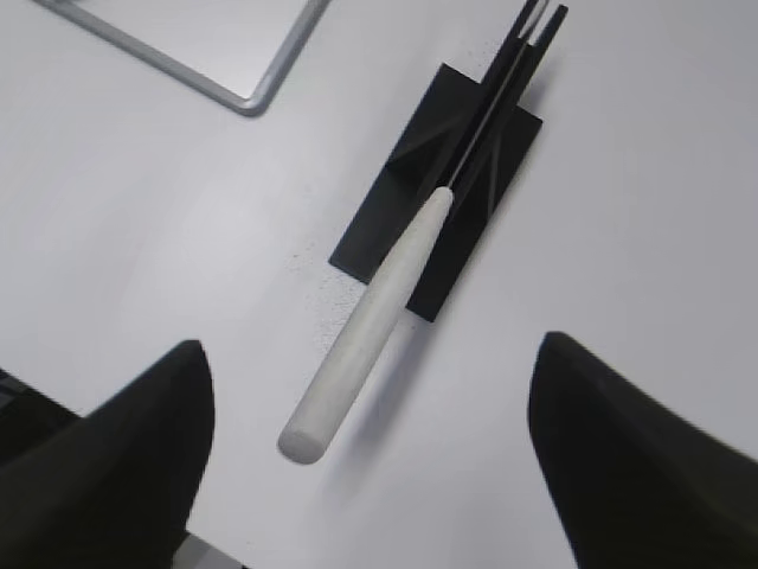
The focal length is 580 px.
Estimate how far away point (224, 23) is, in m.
0.386
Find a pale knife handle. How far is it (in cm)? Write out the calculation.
Pixel: (320, 414)
Endpoints: (292, 460), (449, 189)
Span in the image = √((449 − 292)² + (460 − 189)²) = 313 px
True span ≈ 12.8 cm
Distance from the camera = focal length × true span / span in the image = 580 × 12.8 / 313 = 23.7 cm
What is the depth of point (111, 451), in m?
0.079
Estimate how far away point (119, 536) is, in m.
0.080
